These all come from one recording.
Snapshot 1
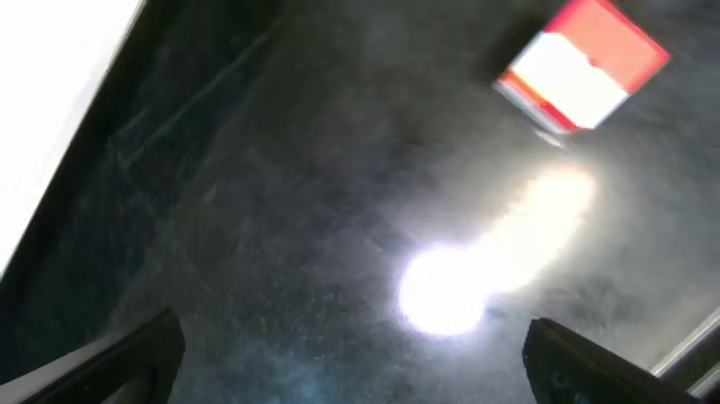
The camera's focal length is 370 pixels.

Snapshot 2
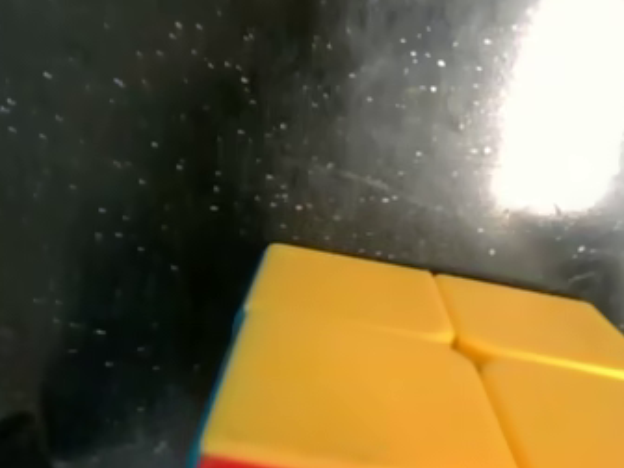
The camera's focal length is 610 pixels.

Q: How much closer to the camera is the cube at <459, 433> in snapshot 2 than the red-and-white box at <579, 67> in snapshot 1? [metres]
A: 0.138 m.
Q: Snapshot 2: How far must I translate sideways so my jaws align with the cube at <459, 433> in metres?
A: 0.012 m right.
